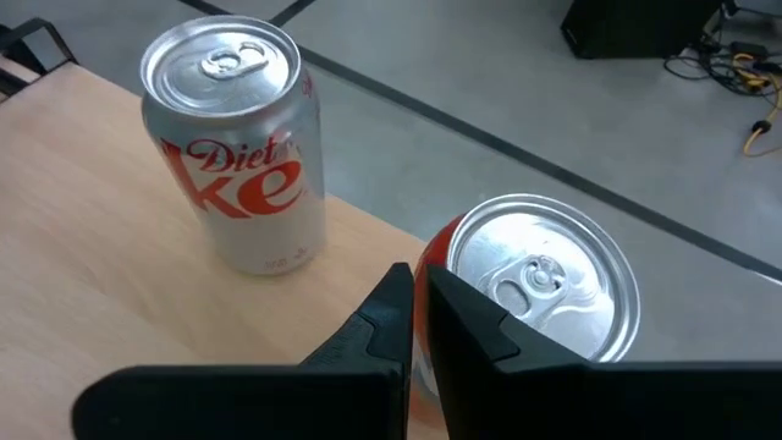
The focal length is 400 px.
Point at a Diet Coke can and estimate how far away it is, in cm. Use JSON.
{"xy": [229, 103], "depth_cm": 13.2}
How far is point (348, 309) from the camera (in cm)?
22.4
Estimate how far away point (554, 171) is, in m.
1.60
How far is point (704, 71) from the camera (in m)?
2.04
